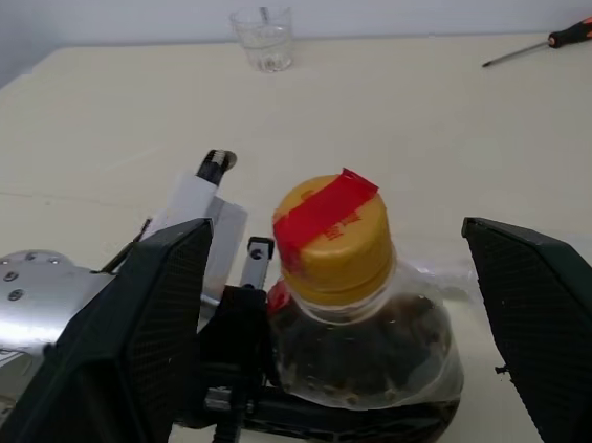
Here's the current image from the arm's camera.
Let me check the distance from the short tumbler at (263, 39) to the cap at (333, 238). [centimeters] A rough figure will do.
53 cm
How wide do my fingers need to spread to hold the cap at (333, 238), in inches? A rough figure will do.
1 in
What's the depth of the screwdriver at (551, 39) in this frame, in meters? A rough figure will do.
0.53 m
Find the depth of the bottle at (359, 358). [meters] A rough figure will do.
0.11 m
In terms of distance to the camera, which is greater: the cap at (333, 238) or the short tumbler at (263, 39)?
The short tumbler
